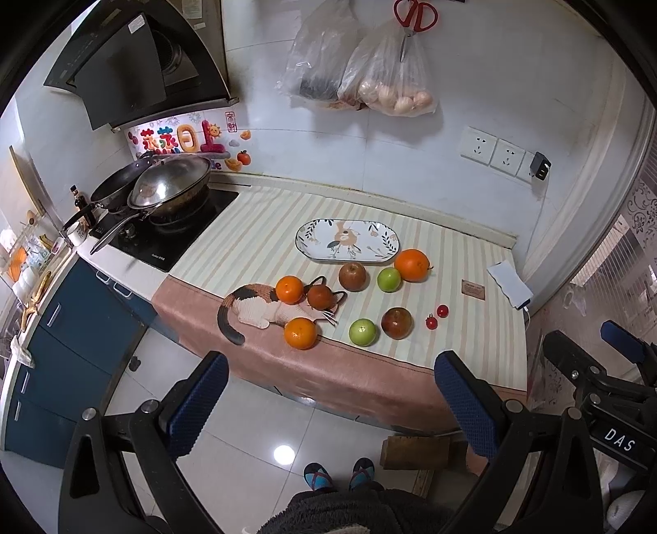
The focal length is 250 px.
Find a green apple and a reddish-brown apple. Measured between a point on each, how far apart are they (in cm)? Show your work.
Green apple: at (389, 279), depth ≈ 56.4 cm
Reddish-brown apple: at (352, 276), depth ≈ 56.0 cm
Difference across the image ≈ 8.5 cm
Depth difference = 56.4 − 56.0 = 0.4 cm
Total distance = √(difference across the image² + depth difference²) = √(8.5² + 0.4²) = 8.5 cm
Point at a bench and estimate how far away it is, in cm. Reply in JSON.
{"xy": [263, 230], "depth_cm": 72.5}
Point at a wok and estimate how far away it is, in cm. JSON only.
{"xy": [172, 187], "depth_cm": 61.5}
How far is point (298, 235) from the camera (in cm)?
67.0
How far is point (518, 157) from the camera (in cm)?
48.1
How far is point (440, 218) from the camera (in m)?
0.736
